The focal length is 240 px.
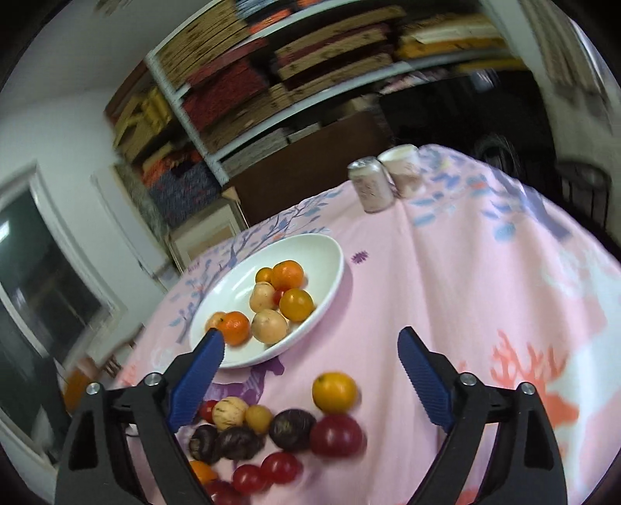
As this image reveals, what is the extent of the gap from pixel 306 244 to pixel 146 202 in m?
1.571

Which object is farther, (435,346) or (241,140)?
(241,140)

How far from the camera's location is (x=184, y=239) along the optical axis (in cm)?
138.0

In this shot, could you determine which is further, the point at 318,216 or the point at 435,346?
the point at 318,216

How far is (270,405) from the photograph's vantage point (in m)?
0.208

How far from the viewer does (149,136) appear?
1109 mm

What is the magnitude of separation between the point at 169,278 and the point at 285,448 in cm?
161.8

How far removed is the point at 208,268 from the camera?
606 millimetres

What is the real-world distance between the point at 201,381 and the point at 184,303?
1.680 ft

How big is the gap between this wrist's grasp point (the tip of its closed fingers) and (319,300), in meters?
0.160

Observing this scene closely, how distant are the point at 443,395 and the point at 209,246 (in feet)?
4.817

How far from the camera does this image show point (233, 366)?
0.225 metres

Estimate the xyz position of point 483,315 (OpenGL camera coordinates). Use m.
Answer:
(0.145, -0.043, -0.162)

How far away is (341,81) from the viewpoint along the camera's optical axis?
0.875m

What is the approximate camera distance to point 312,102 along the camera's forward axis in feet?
3.150

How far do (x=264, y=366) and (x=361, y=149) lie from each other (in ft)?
3.507

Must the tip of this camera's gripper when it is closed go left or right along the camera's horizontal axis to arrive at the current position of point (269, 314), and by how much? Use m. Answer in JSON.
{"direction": "left", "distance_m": 0.046}

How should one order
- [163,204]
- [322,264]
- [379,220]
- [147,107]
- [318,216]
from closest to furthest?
[322,264] < [379,220] < [318,216] < [147,107] < [163,204]

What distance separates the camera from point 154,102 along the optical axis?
39.41 inches

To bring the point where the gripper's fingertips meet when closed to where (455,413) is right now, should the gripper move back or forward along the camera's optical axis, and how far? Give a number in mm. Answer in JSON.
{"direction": "back", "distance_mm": 73}

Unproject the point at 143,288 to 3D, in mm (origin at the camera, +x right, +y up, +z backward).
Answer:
(-1071, -147, -1236)

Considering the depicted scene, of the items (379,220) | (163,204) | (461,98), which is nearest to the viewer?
(379,220)

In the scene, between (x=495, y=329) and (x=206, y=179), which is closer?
(x=495, y=329)

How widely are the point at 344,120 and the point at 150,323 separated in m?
1.122

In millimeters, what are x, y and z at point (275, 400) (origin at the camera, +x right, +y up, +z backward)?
(-37, -135, -211)

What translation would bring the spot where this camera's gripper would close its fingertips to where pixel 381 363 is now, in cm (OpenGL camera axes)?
(6.0, -5.0, -6.4)

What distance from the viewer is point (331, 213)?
500 mm
